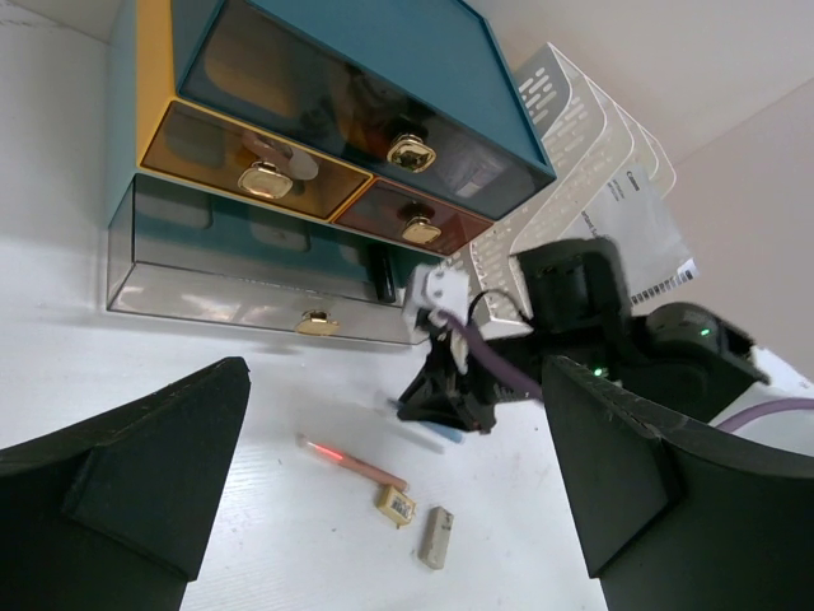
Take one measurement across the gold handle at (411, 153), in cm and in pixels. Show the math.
Physical span ≈ 2.8 cm
Edges: (404, 168), (420, 137)
Span in the image = √((420 − 404)² + (168 − 137)²) = 35 px
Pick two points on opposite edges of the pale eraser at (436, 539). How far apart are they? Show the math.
Physical span ≈ 5.5 cm
Edges: (429, 565), (445, 509)
Span in the image = √((445 − 429)² + (565 − 509)²) = 58 px
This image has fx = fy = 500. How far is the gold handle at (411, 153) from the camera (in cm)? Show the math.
Depth = focal length × physical span ÷ span in the image = 500 × 2.8 ÷ 35 = 40.0 cm
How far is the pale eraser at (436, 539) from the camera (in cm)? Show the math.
Depth = focal length × physical span ÷ span in the image = 500 × 5.5 ÷ 58 = 47.4 cm
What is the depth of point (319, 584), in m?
0.388
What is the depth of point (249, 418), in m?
0.412
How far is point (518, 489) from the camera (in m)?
0.600
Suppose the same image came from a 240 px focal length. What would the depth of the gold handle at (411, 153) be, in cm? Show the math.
Depth = focal length × physical span ÷ span in the image = 240 × 2.8 ÷ 35 = 19.2 cm
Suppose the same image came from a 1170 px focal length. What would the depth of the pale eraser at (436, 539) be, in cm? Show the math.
Depth = focal length × physical span ÷ span in the image = 1170 × 5.5 ÷ 58 = 110.9 cm
